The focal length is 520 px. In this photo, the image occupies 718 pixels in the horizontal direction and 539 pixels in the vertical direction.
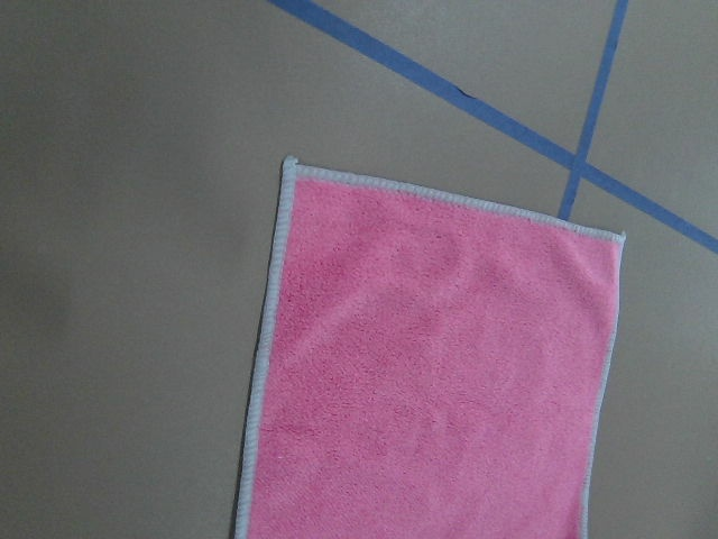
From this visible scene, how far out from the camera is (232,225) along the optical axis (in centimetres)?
23.2

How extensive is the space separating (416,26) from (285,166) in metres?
0.103

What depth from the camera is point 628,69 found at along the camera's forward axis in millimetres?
348

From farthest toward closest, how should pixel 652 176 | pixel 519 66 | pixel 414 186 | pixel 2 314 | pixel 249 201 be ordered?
pixel 652 176 → pixel 519 66 → pixel 414 186 → pixel 249 201 → pixel 2 314

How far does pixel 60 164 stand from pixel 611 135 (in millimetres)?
324

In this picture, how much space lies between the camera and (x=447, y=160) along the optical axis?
0.932 ft

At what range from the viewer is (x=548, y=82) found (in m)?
0.314

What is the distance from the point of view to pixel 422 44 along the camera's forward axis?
269 mm

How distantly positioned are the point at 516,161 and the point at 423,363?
0.431ft

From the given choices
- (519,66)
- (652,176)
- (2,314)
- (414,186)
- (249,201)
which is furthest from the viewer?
(652,176)

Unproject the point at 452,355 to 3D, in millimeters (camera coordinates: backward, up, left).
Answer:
(-298, -48, -54)

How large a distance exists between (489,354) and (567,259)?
8.4 cm

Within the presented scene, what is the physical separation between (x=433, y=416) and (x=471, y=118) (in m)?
0.169

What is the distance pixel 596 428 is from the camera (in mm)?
373

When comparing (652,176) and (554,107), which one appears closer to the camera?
(554,107)

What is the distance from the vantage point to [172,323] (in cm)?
22.4

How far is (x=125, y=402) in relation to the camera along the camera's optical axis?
0.218m

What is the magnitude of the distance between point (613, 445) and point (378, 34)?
0.332 metres

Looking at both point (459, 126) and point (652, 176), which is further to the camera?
point (652, 176)

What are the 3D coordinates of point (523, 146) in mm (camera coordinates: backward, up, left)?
(-310, 74, -98)

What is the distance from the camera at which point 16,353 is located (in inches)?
7.78

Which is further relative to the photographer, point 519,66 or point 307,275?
point 519,66

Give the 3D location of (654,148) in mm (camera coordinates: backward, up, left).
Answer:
(-371, 88, -211)
